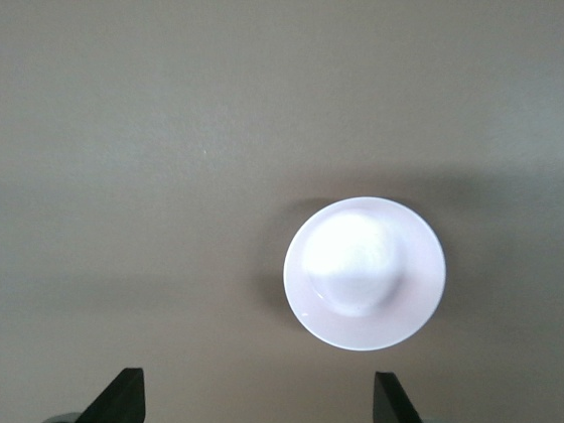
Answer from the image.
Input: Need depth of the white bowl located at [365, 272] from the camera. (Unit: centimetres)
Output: About 32.6 centimetres.
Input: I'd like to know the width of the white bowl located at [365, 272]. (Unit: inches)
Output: About 4.7 inches.
